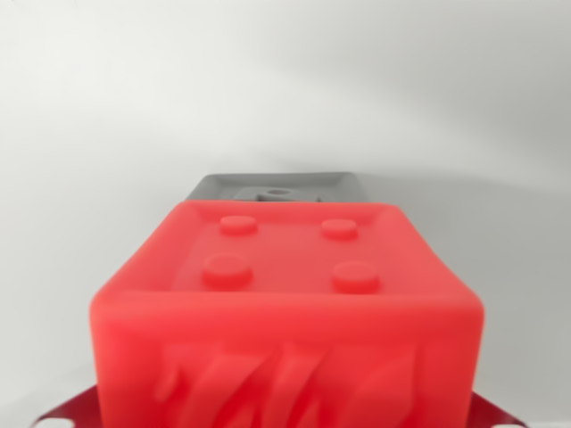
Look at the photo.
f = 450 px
Which sits further from the lens, the spot at pixel (318, 150) or the spot at pixel (235, 402)?
spot at pixel (318, 150)
What distance is there between the spot at pixel (181, 367) and the spot at pixel (465, 261)? Use millimeters. Just the number.
136
farther from camera: the spot at pixel (427, 189) or the spot at pixel (359, 248)?
spot at pixel (427, 189)
Compute the depth of the spot at pixel (103, 374) in camera coordinates. Use millimeters. Just the number.
67
Which sits closer to the camera, the spot at pixel (465, 261) or the spot at pixel (181, 367), in this frame?
spot at pixel (181, 367)
Straight-line distance, the spot at pixel (103, 374) to the spot at pixel (427, 189)? Use millimeters. Just the number.
130
